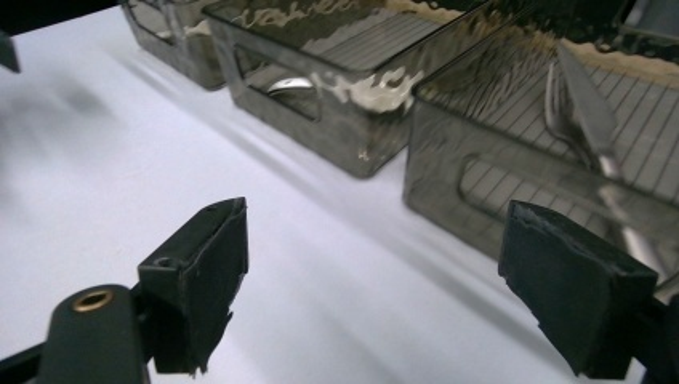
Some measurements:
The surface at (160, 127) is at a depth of 28.0cm.
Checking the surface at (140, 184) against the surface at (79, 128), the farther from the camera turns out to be the surface at (79, 128).
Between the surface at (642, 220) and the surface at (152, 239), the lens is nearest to the surface at (642, 220).
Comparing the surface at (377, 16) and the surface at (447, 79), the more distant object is the surface at (377, 16).
